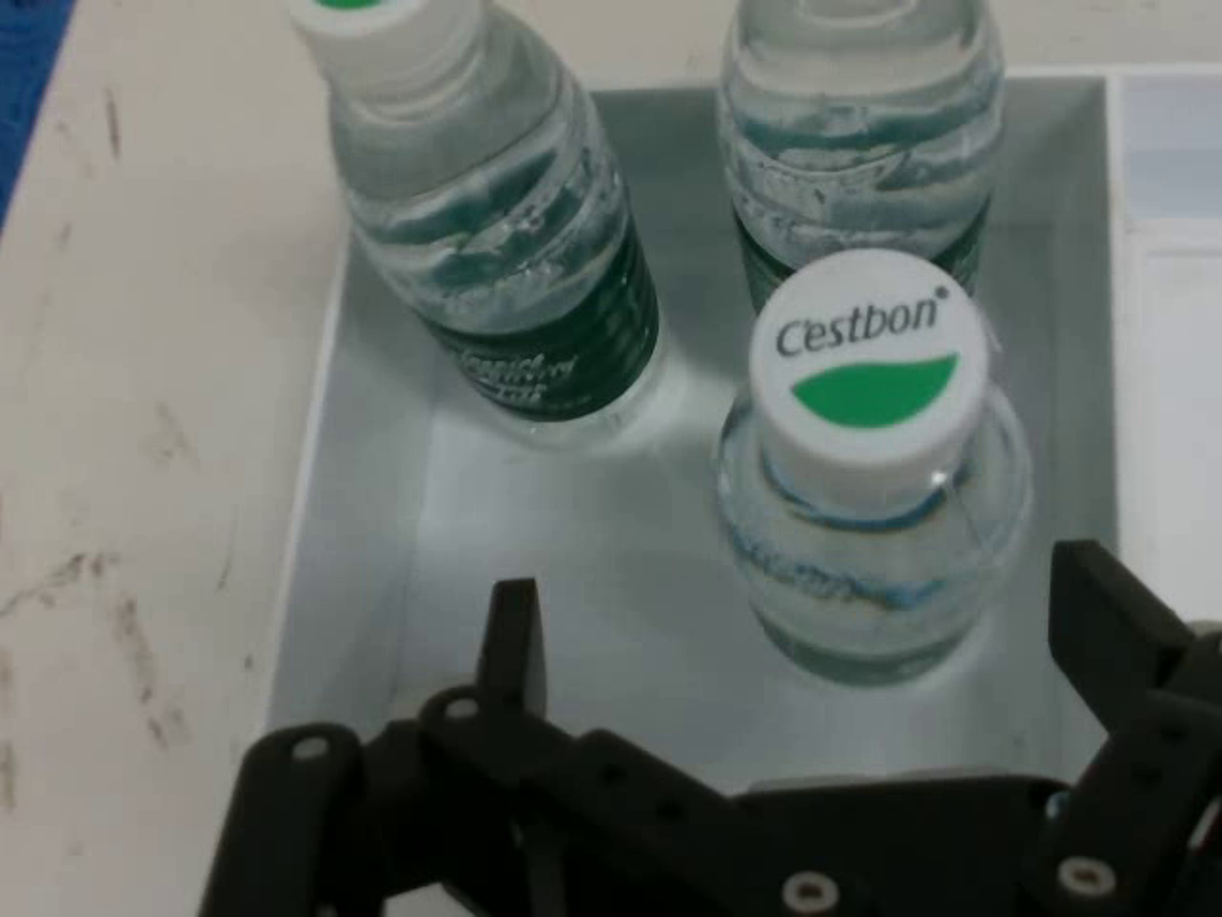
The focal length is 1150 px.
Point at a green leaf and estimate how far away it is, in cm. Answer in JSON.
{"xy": [863, 396], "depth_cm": 16.3}
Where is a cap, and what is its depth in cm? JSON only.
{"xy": [871, 342], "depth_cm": 16.5}
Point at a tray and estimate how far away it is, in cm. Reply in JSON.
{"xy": [659, 658], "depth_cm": 33.2}
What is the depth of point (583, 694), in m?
0.333
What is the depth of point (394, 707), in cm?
34.2
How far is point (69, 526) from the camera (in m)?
0.384
